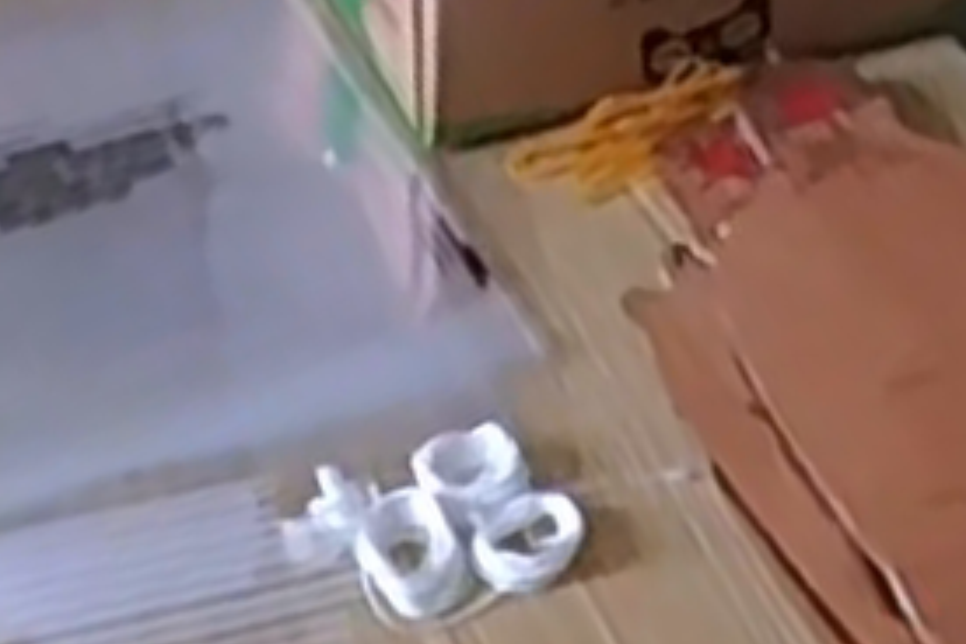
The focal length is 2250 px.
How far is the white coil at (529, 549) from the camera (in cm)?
54.3
